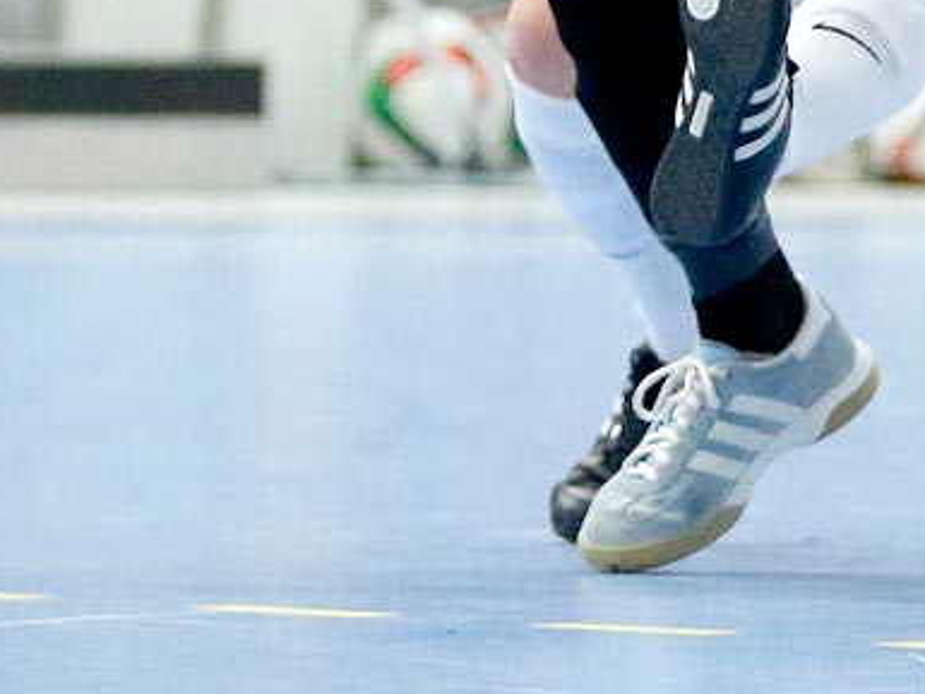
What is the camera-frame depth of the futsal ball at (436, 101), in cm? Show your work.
Edge pixels: (436, 9), (436, 173)
Real size across the line of sight: about 25.9 cm
Size in the image = 173 - 9 = 164 px
Focal length: about 9200 px
Depth = focal length * real size / size in the image = 9200 * 25.9 / 164 = 1452.9 cm
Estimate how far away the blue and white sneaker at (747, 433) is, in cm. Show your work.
Edge pixels: (580, 554), (842, 320)
Real size across the line of sight: about 27.9 cm
Size in the image = sqrt((842 - 580)^2 + (554 - 320)^2) = 351 px
Depth = focal length * real size / size in the image = 9200 * 27.9 / 351 = 731.3 cm
